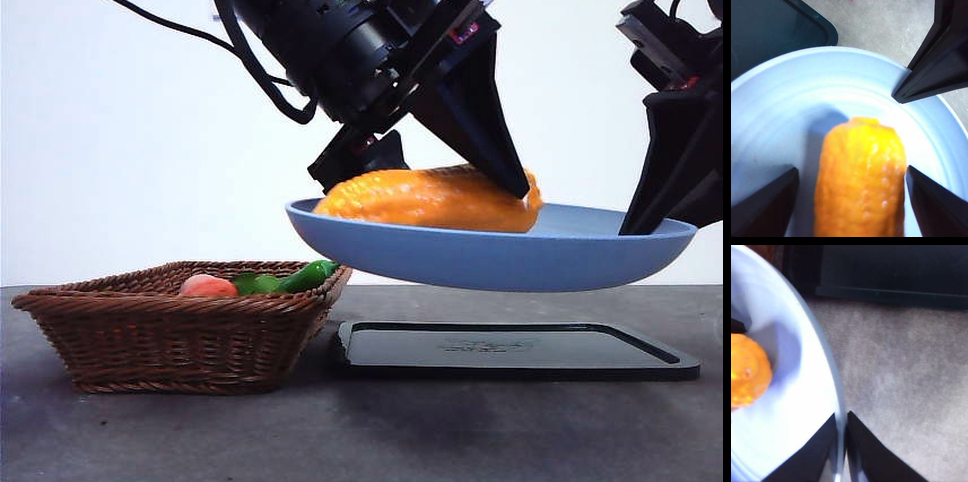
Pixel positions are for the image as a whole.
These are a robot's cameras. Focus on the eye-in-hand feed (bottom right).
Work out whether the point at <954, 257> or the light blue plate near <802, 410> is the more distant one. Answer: the point at <954, 257>
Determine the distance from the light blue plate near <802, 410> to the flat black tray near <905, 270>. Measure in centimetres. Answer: 13 cm
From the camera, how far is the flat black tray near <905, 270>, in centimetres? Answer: 19 cm
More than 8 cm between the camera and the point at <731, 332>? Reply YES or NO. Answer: YES
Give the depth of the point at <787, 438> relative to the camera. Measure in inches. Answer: 6 in
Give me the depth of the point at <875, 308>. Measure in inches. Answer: 8 in
